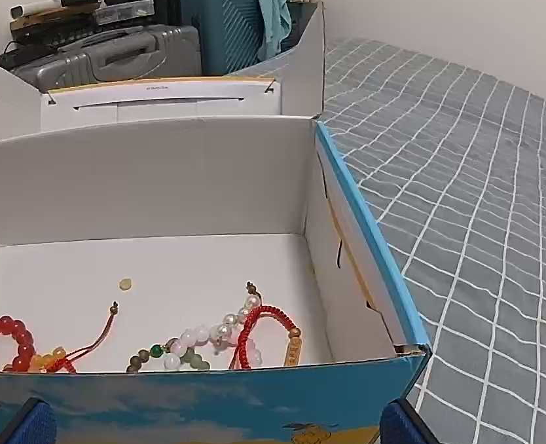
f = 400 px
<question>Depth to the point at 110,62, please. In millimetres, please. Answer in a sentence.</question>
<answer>The point at 110,62 appears at a camera distance of 712 mm.</answer>
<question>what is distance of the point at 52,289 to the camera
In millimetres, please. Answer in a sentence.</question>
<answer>Seen from the camera, the point at 52,289 lies at a depth of 310 mm.</answer>
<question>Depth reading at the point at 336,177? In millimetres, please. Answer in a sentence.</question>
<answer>From the lens, the point at 336,177 is about 263 mm away.</answer>
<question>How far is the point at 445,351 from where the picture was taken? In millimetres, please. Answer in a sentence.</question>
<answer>The point at 445,351 has a depth from the camera of 285 mm.</answer>
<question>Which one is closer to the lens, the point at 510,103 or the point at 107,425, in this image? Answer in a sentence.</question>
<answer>Between the point at 510,103 and the point at 107,425, the one closer to the camera is the point at 107,425.</answer>
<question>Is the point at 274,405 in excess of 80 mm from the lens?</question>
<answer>Yes.</answer>
